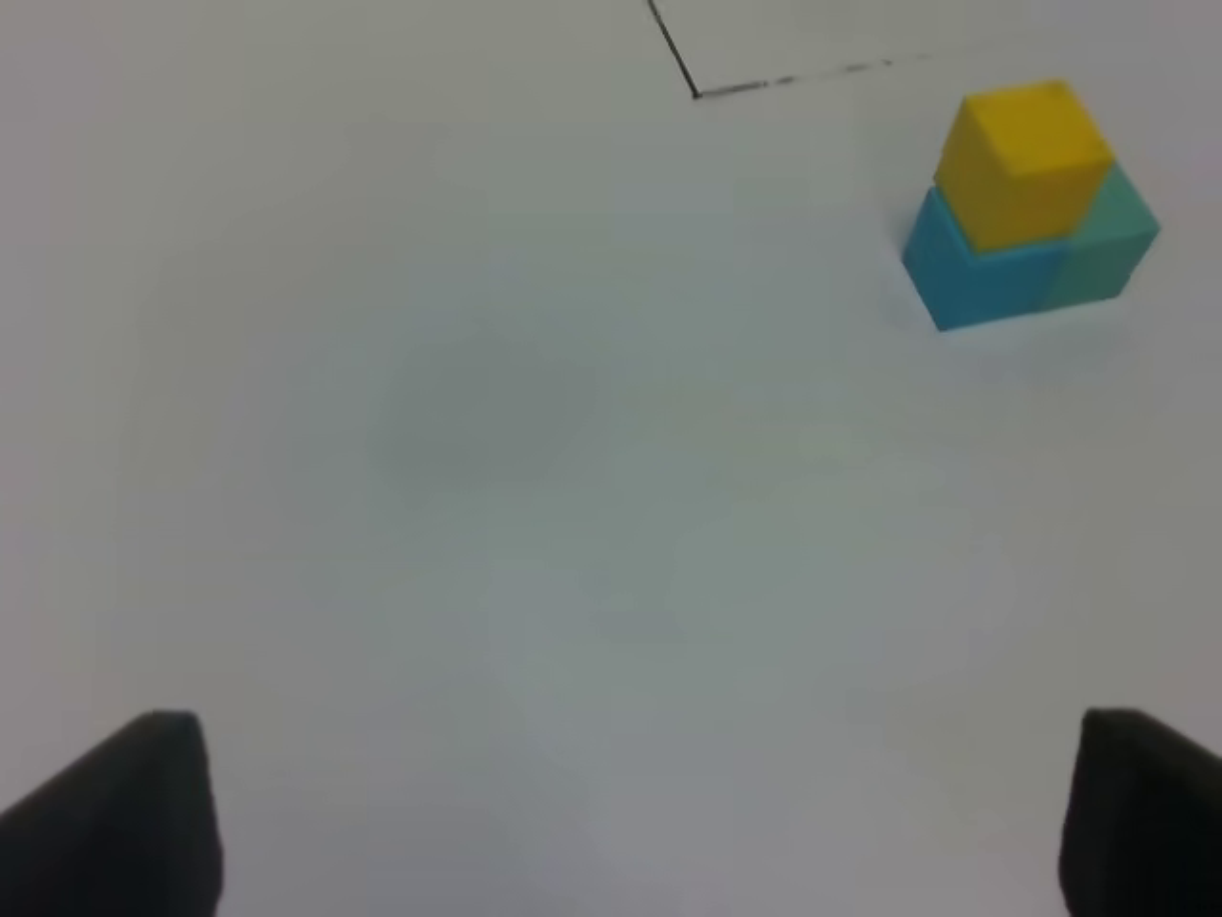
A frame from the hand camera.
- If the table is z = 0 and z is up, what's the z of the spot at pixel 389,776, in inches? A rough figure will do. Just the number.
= 0
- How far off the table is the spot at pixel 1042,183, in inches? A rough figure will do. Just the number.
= 3
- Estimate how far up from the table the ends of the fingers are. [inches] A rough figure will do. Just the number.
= 9
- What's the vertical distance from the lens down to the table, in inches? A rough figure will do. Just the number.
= 14
